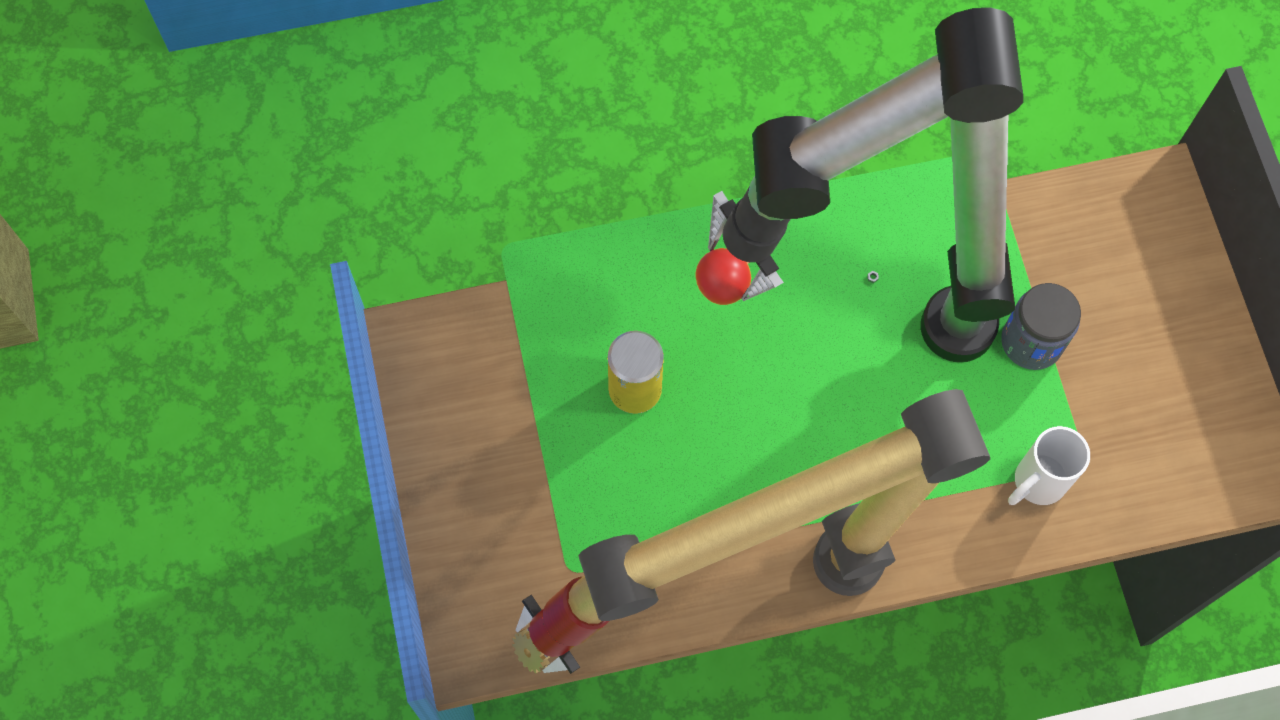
How much is the distance from the mug at (1057, 459) to the jar at (1041, 326) in centimetres?
17 cm

From where this photo was taken, how far away is the mug at (1057, 459) in centimetres?
213 cm

What distance is there between the gear at (529, 652) and the can at (635, 371) in centimetres?
35 cm

What depth would a depth sensor at the camera report for the can at (635, 371) in centimetres?
205 cm

What is the true 3D distance from the surface at (543, 256) to the surface at (792, 274) in centimetres?
32 cm

